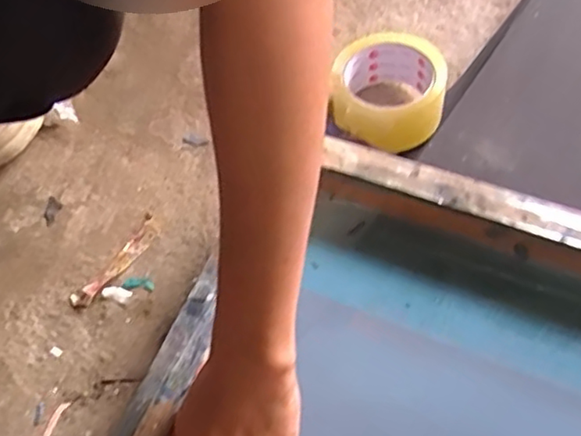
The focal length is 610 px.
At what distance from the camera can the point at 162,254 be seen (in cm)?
50.9

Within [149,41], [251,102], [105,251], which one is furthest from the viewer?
[149,41]

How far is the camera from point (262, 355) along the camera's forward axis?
1.052 ft

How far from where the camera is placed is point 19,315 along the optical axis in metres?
0.484

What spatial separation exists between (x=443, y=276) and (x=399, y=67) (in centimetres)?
21.4

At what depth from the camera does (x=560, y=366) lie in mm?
412

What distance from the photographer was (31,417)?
1.492 feet

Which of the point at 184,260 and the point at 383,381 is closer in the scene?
the point at 383,381

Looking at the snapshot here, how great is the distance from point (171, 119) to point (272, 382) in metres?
0.316

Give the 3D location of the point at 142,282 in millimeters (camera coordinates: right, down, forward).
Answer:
(-120, 52, 497)

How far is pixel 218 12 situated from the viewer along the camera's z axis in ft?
0.897

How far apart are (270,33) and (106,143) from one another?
0.329m

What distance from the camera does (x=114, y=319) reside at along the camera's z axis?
0.490 meters

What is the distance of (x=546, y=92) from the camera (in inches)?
20.75

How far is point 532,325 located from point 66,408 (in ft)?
1.131

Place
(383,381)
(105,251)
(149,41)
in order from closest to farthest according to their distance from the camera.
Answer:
(383,381), (105,251), (149,41)

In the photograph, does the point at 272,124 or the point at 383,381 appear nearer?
the point at 272,124

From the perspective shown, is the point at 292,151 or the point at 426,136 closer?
the point at 292,151

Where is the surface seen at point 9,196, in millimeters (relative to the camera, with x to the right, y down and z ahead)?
(-238, -18, 520)

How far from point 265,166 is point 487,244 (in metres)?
0.231

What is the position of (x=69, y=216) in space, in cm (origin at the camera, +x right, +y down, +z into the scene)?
(-18.8, -0.1, 51.9)

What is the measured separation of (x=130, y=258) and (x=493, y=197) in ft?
0.947

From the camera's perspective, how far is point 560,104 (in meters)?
0.522
